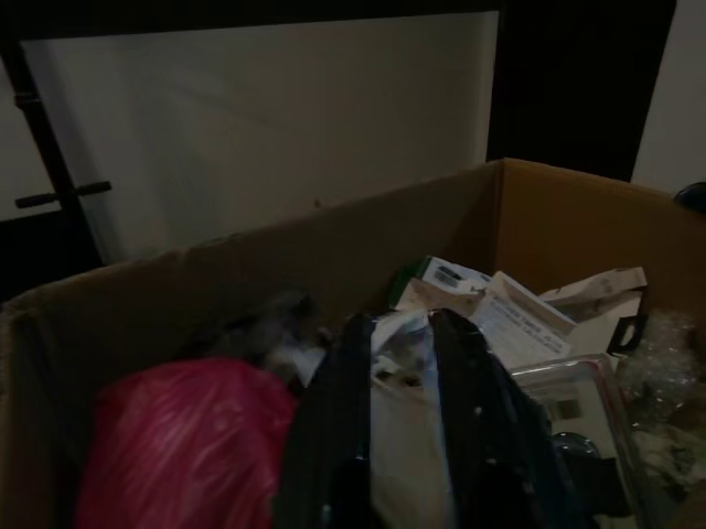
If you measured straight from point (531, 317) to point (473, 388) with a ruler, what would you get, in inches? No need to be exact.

9 in

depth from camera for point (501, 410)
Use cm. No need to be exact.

7 cm

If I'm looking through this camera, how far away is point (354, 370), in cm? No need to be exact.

9 cm

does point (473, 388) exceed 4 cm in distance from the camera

Yes

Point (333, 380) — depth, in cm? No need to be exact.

8 cm

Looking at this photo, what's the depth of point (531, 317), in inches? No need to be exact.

12 in

